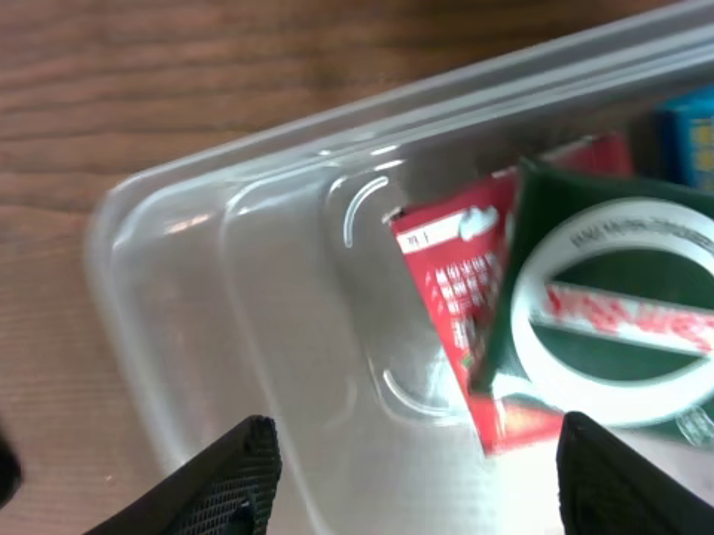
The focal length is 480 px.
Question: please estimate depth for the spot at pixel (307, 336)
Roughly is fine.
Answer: Approximately 21 cm

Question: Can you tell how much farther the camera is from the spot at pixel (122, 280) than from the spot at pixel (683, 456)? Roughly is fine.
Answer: Approximately 5 cm

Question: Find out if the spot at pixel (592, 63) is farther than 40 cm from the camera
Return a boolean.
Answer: False

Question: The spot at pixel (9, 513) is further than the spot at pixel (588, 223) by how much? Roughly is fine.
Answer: Approximately 19 cm

